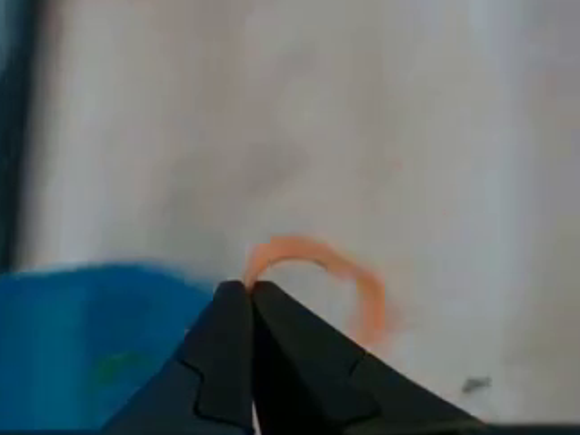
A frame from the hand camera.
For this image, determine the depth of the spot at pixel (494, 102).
Approximately 27.3 centimetres.

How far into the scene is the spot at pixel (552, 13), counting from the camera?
Approximately 26.9 centimetres.

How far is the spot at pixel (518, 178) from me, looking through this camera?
Approximately 26.4 centimetres.

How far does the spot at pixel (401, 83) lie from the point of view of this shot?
Approximately 29.0 centimetres.

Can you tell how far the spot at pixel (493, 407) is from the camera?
Approximately 25.6 centimetres.

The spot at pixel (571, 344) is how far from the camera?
Approximately 24.9 centimetres.

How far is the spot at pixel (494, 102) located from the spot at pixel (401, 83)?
Approximately 4.3 centimetres.

